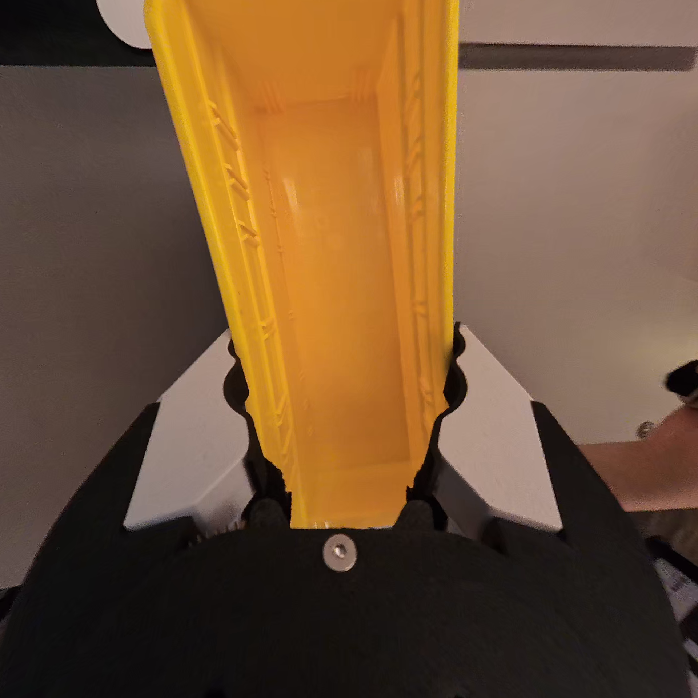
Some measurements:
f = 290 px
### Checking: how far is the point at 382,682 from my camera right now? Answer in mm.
From where the picture was taken, the point at 382,682 is about 38 mm away.

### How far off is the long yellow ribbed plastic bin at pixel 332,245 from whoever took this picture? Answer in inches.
The depth of the long yellow ribbed plastic bin at pixel 332,245 is 8.0 in.

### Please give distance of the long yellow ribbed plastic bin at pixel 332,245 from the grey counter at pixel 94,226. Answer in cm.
A string stretched from the long yellow ribbed plastic bin at pixel 332,245 to the grey counter at pixel 94,226 would measure 27.7 cm.

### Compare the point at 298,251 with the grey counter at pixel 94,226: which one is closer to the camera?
In the depth comparison of the point at 298,251 and the grey counter at pixel 94,226, the closer one is the point at 298,251.

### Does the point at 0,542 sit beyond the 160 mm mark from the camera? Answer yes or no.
Yes.

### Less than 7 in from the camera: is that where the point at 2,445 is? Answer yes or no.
No.

